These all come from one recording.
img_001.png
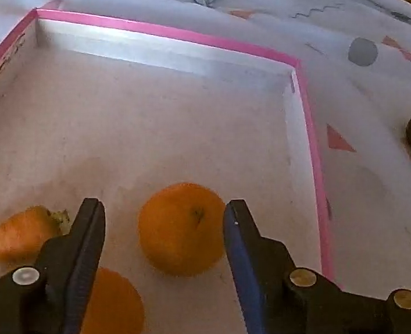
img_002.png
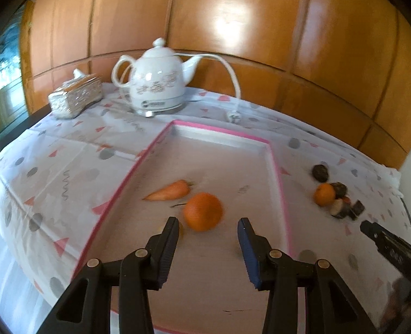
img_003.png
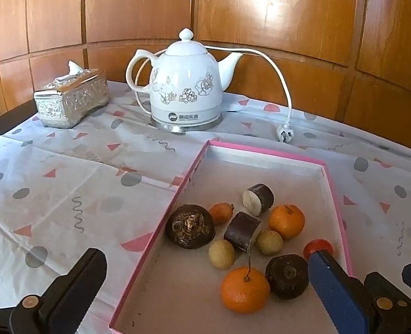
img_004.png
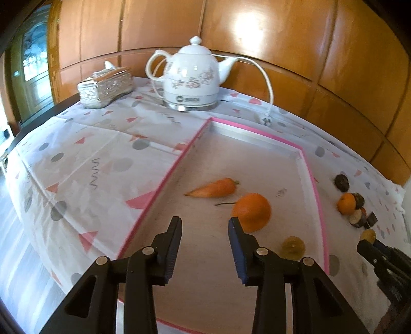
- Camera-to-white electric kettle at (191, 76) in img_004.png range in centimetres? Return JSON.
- {"value_cm": 30.1}
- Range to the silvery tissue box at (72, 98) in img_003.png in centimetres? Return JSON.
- {"value_cm": 46.7}
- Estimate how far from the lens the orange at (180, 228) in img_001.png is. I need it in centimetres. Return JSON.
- {"value_cm": 13.5}
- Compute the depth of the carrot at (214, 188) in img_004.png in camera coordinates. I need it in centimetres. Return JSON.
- {"value_cm": 17.7}
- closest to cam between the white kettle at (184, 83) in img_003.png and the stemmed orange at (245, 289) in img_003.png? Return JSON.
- {"value": "stemmed orange"}
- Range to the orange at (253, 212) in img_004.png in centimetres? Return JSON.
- {"value_cm": 13.7}
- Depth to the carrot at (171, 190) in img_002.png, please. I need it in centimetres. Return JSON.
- {"value_cm": 19.1}
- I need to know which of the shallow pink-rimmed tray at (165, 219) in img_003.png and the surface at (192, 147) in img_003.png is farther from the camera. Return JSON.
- {"value": "surface at (192, 147) in img_003.png"}
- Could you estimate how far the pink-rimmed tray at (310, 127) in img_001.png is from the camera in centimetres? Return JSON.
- {"value_cm": 19.3}
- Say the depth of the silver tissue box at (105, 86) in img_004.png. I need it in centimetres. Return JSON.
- {"value_cm": 33.5}
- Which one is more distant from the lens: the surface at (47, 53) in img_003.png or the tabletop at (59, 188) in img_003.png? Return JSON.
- {"value": "surface at (47, 53) in img_003.png"}
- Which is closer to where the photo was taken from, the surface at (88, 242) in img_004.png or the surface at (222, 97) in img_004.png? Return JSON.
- {"value": "surface at (88, 242) in img_004.png"}
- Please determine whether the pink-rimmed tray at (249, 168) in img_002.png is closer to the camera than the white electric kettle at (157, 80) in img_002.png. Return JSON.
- {"value": true}
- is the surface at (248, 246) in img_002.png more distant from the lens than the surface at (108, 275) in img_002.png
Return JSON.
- {"value": true}
